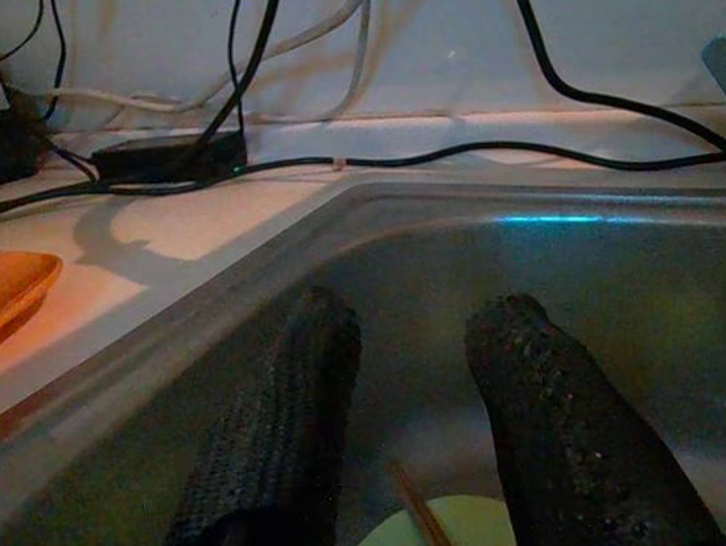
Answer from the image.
The spot at pixel column 671, row 265 or the spot at pixel column 508, row 53, which one's closer?
spot at pixel column 671, row 265
Let me check the distance from the spot at pixel column 419, row 232 to the spot at pixel column 168, row 269. Answer in centimetres. Roughly is fine.
15
What is the distance between the camera and the spot at pixel column 168, row 269 in centimetres? Roughly is fine.
30
Given 10 cm, is the spot at pixel column 0, row 485 nearer the camera than that?
Nope.
Estimate depth: the spot at pixel column 419, row 232. Answer in centimetres. Roughly is fine.
32
How far into the scene is the spot at pixel column 149, row 70, counting from the camera in centimetres? Roughly is fine.
50
Depth reading at the spot at pixel column 5, row 316 in centimetres? Roughly is fine.
22
